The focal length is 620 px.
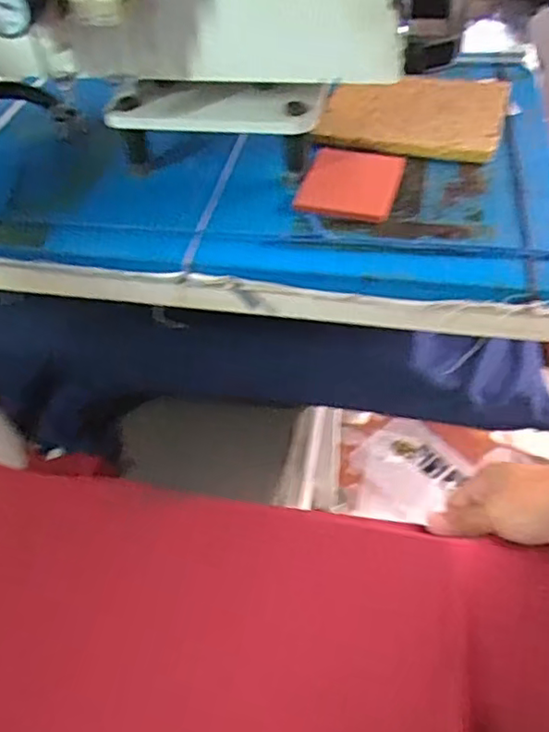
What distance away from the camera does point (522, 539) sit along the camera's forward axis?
480mm

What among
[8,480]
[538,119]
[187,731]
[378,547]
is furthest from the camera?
[538,119]

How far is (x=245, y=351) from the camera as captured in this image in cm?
58.9

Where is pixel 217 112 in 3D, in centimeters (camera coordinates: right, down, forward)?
(-4.8, -21.3, 50.6)

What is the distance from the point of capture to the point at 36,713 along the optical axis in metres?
0.413

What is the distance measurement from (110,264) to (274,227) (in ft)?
0.457

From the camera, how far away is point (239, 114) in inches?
19.92

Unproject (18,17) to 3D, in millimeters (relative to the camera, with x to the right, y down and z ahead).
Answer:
(-175, -240, 404)

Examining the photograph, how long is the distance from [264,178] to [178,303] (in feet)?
0.455

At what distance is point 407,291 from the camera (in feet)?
1.542

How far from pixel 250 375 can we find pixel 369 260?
182 millimetres

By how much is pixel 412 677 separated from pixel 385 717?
30mm

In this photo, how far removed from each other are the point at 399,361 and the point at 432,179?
0.163 m

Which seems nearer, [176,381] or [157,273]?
[157,273]

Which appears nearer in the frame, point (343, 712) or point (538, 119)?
point (343, 712)

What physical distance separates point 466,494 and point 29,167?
501 mm

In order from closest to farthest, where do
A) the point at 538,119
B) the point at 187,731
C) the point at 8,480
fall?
the point at 187,731 → the point at 8,480 → the point at 538,119

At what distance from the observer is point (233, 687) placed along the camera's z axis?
43.0 cm

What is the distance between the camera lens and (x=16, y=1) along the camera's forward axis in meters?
0.396

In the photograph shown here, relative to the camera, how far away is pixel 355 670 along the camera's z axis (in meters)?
0.437

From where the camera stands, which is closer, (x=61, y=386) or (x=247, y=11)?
(x=247, y=11)

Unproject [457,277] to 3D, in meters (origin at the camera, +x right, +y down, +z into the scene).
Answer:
(0.135, -0.066, 0.463)

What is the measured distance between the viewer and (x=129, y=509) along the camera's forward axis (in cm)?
48.2
